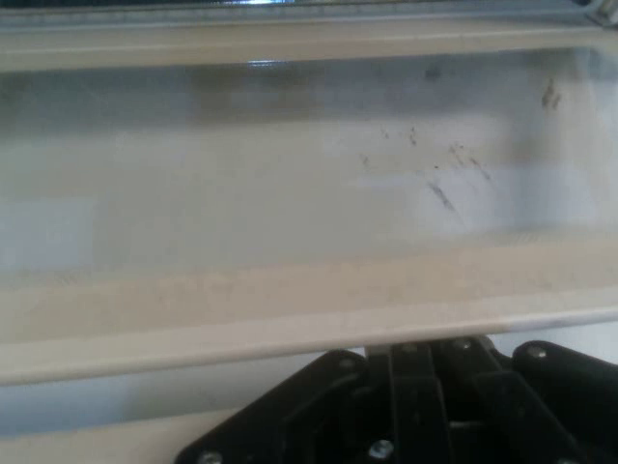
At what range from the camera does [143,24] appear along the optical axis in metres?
0.334

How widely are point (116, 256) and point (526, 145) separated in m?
0.251

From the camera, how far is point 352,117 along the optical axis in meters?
0.361

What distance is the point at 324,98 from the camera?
365mm

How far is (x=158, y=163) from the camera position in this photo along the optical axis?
339mm

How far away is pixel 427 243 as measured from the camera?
0.331 m

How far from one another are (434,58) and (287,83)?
9.8 cm

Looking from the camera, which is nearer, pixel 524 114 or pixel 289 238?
pixel 289 238

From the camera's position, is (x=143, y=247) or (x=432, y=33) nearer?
(x=143, y=247)

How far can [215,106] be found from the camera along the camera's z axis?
14.05 inches

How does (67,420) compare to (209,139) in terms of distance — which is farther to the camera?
(209,139)

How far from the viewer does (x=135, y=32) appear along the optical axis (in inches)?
13.25

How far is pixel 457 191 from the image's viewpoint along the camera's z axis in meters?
0.346

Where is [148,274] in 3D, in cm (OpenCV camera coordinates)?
(-8.6, 2.3, 31.3)

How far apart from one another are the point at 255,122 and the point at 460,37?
140mm

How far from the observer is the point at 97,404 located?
306 millimetres

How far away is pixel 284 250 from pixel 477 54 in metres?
0.186

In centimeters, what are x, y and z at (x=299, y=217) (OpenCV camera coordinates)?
(-0.6, -0.8, 33.2)

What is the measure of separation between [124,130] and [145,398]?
0.504 feet

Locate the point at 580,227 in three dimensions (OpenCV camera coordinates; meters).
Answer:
(0.158, -0.002, 0.343)
